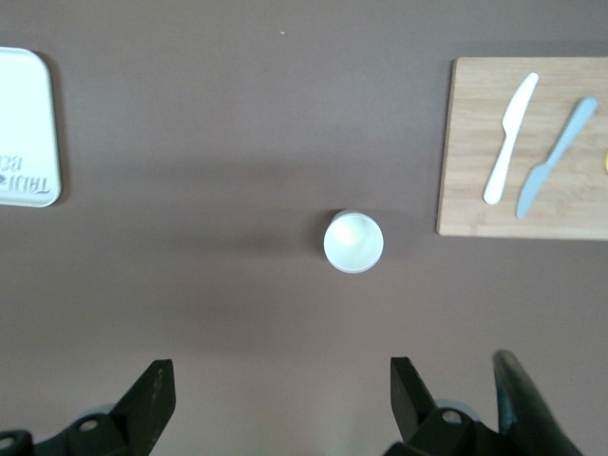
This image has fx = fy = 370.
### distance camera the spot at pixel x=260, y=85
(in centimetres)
Roughly 50.3 centimetres.

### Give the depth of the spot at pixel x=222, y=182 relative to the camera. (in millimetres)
540 millimetres.

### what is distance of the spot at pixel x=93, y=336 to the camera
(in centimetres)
61.6 centimetres.

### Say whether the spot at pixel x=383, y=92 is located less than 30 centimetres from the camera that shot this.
No

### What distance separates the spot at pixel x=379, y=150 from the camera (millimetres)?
Approximately 518 millimetres.

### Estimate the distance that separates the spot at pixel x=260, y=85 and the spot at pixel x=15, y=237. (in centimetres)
It comes to 45.6 centimetres.

